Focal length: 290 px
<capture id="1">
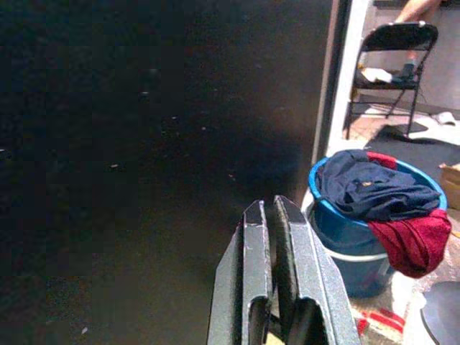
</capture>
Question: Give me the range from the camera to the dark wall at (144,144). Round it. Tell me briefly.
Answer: Looks like 34 centimeters.

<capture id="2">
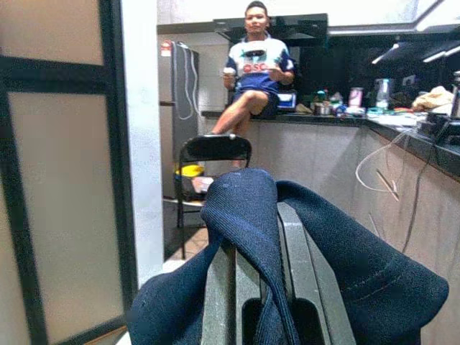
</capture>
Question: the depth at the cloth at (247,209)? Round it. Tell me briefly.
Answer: The depth is 9 centimeters.

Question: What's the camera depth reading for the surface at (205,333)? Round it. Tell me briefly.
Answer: 6 centimeters or so.

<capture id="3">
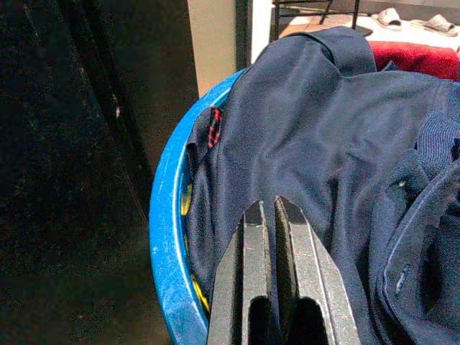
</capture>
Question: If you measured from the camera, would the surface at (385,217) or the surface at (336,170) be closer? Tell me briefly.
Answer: The surface at (385,217).

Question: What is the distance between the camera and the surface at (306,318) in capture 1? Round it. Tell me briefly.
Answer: Somewhere near 7 centimeters.

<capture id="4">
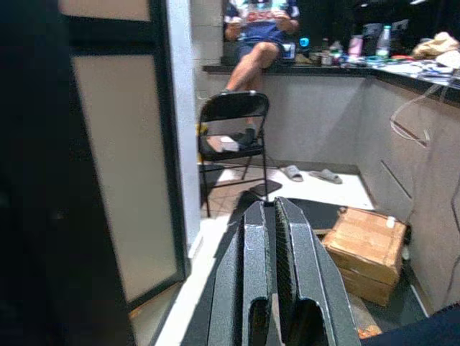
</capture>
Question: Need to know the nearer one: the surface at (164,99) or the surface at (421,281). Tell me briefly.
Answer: the surface at (164,99)

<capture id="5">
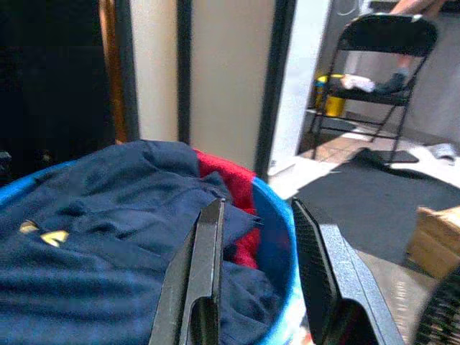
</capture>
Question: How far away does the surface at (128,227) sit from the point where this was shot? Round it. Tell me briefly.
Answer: It's about 22 centimeters away.

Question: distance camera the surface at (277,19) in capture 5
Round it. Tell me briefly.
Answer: It's about 95 centimeters away.

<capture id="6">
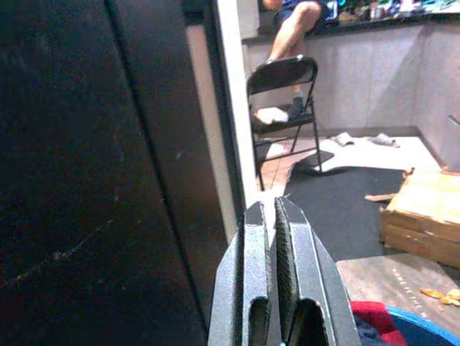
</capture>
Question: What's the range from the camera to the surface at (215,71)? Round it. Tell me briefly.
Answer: The depth is 100 centimeters.

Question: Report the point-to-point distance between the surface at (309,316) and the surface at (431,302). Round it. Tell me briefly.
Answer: That's roughly 120 centimeters.

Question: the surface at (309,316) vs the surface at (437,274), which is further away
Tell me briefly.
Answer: The surface at (437,274), by depth.

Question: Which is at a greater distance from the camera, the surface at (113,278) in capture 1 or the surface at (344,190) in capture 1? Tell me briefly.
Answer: My answer is the surface at (344,190) in capture 1.

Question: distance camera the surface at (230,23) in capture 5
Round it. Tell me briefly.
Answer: Its depth is about 93 centimeters.

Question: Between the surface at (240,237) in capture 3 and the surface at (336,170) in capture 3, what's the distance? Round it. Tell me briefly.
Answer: Roughly 8 centimeters in a straight line.

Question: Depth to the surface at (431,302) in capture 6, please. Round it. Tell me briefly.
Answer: I'd estimate 99 centimeters.

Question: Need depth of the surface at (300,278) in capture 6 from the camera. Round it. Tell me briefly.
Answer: Somewhere near 7 centimeters.

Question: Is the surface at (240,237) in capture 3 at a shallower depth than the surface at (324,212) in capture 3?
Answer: yes

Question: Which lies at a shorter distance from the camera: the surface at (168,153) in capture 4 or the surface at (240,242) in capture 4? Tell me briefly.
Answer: The surface at (240,242) in capture 4, by the look of it.

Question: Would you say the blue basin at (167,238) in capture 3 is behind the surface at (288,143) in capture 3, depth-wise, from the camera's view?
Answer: no

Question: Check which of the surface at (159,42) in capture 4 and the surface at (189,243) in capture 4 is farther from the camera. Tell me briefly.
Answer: The surface at (189,243) in capture 4 is the farther one.

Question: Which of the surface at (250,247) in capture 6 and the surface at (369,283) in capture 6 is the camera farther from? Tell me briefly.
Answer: The surface at (369,283) in capture 6 is the more distant one.

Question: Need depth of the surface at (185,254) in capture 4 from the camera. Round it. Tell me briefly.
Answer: Somewhere near 127 centimeters.

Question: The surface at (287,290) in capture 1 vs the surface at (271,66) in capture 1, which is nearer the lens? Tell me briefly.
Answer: The surface at (287,290) in capture 1.

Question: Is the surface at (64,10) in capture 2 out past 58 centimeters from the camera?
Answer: yes

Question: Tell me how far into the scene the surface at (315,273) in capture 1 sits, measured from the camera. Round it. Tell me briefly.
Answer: Its depth is about 7 centimeters.

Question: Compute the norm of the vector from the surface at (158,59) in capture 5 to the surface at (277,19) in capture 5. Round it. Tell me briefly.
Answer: The distance is about 42 centimeters.

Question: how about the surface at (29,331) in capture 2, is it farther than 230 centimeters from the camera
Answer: no

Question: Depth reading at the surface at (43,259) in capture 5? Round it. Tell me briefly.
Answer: About 16 centimeters.

